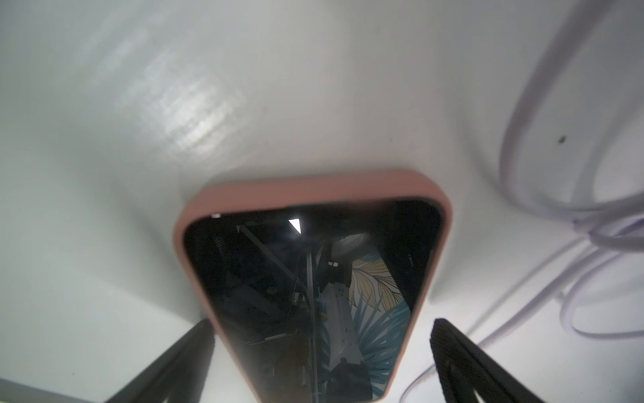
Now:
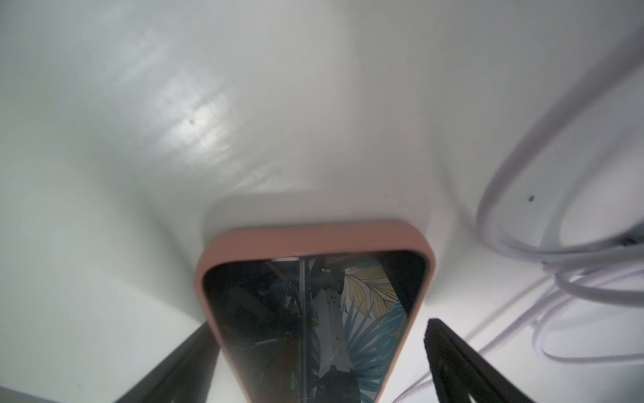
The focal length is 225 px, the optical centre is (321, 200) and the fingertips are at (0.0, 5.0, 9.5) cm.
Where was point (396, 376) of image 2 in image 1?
[404, 366]
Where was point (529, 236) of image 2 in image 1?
[559, 191]
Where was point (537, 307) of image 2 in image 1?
[566, 275]
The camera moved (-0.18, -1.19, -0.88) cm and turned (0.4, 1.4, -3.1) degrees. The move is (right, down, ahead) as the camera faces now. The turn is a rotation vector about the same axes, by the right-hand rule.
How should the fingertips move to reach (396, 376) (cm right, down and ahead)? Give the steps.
In image 1: (404, 366)
Lens distortion: small, but non-square pixels can throw off triangulation
Depth ~ 14.4 cm
Right of the camera ~ 4.8 cm
Down from the camera ~ 10.5 cm
Offset = (right, down, depth) - fingertips = (4.8, 10.5, 14.4) - (0.0, 5.0, 9.5) = (4.8, 5.5, 4.9) cm
Between the fingers? no
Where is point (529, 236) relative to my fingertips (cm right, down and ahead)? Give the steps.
In image 1: (559, 191)
Lens distortion: small
With the camera's turn undone = (559, 191) rotated by (-0.4, -1.4, 3.1) degrees = (548, 205)
Shift in y = 205 - 236 = -31 px
Pixels from centre = 205 - 200 = 5 px
Depth = (focal length * move down - pixels from centre * move ahead) / shift = (225 * (-1.19) - 5 * (-0.88)) / (-31) = (-267.75 - (-4.4)) / (-31) = -263.35 / (-31) = 8.5 cm
Right of the camera = (x - centre x) * depth / focal length = (529 - 321) * 8.5 / 225 = 7.9 cm
Down from the camera = (y - centre y) * depth / focal length = (236 - 200) * 8.5 / 225 = 1.4 cm
Offset = (right, down, depth) - fingertips = (7.9, 1.4, 8.5) - (0.0, 5.0, 9.5) = (7.9, -3.6, -1.0) cm
Between the fingers? no
